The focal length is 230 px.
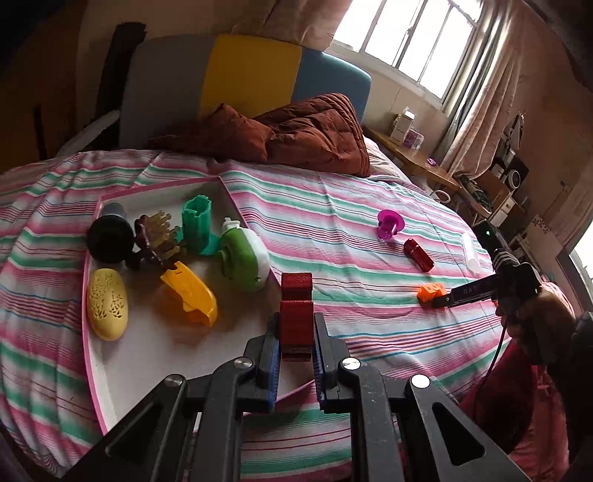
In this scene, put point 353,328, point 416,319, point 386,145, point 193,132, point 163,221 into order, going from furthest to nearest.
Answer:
point 386,145, point 193,132, point 416,319, point 353,328, point 163,221

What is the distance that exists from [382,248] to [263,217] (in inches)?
8.38

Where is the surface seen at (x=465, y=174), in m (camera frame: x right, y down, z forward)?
(1.402, -0.696, 1.383)

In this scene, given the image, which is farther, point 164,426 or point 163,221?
point 163,221

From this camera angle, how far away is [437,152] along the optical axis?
142.7 cm

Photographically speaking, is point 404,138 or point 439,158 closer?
point 404,138

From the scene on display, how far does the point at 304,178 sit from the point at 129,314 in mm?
406

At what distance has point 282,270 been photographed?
0.883 ft

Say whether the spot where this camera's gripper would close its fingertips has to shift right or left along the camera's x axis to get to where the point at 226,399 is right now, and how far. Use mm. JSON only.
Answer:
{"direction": "left", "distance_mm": 21}

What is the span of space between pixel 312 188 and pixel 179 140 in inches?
11.56

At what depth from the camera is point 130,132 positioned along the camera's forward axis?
0.692 m

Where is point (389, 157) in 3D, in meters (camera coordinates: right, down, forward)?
(0.504, -0.543, 1.048)

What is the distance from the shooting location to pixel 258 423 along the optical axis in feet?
0.500

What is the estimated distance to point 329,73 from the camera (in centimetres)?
75.8

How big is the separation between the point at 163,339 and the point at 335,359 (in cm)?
16.5

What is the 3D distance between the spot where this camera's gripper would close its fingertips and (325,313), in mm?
127

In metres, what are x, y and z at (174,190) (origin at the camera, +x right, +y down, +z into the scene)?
(-0.174, -0.099, 0.286)

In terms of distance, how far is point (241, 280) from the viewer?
20.5 cm

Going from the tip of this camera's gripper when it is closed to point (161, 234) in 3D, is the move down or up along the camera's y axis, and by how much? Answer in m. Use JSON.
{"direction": "up", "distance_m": 0.058}

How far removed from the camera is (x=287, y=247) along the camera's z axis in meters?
0.303

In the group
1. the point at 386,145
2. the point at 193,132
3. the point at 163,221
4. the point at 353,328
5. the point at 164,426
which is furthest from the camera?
the point at 386,145

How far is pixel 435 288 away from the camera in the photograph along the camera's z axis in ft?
1.045

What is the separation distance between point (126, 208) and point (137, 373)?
0.225 metres

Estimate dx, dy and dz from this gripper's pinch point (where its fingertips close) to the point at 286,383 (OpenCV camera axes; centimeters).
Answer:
(-0.7, 7.5, 5.1)

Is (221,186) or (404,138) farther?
(404,138)

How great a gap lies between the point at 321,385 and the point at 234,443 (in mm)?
38

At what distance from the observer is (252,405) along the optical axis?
0.214 feet
